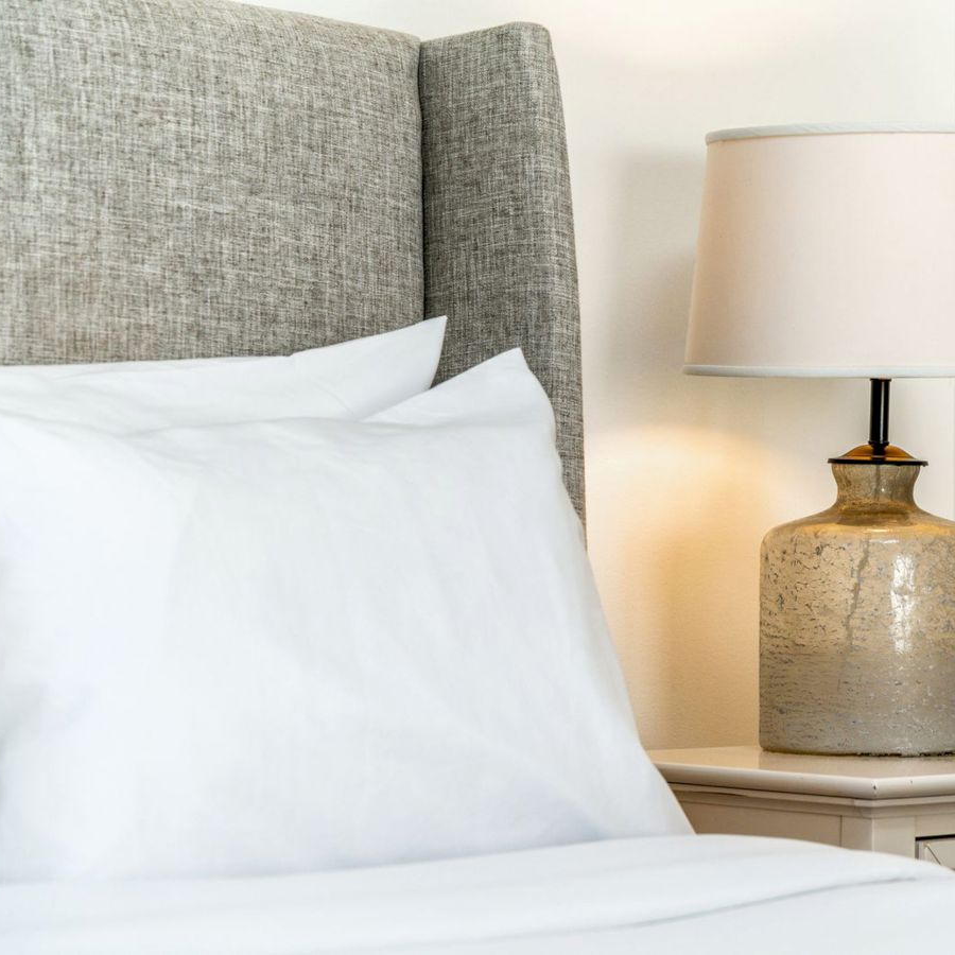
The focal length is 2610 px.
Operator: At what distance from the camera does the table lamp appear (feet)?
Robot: Roughly 8.0ft.
